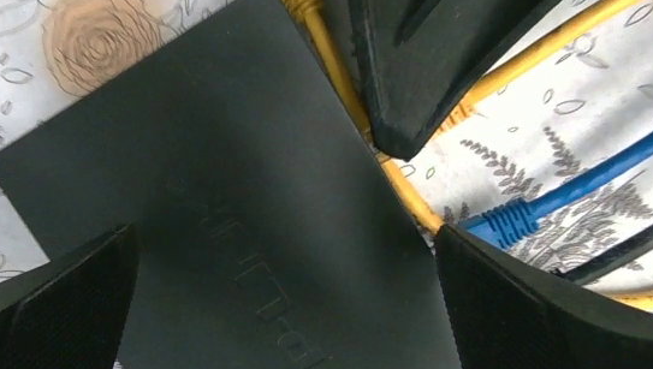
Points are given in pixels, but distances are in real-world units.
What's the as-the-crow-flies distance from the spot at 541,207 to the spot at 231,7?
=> 11.2 centimetres
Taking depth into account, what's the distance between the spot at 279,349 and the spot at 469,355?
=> 5.9 centimetres
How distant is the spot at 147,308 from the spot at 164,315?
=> 0.5 centimetres
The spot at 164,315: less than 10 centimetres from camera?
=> No
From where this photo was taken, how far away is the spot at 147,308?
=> 15.4 centimetres
